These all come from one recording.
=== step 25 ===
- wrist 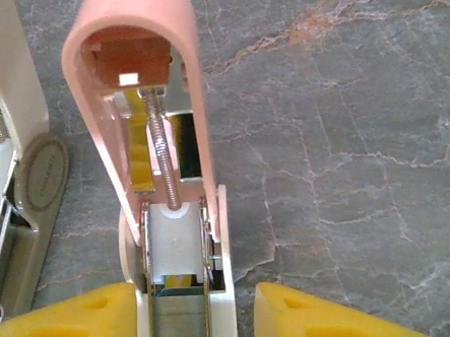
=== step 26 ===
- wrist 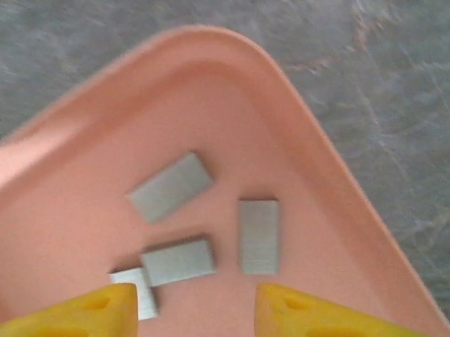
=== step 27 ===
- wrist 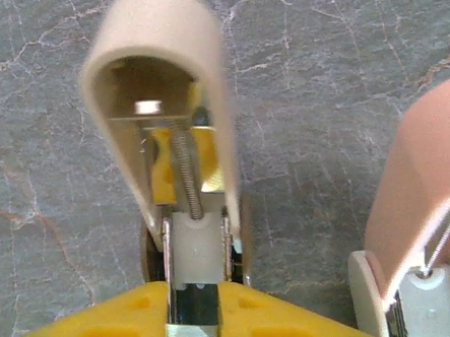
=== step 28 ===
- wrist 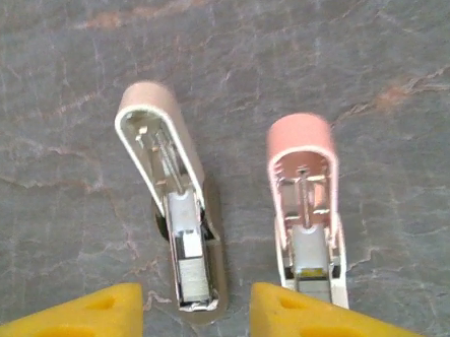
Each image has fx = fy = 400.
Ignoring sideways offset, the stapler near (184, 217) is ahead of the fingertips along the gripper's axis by 0.082 meters.
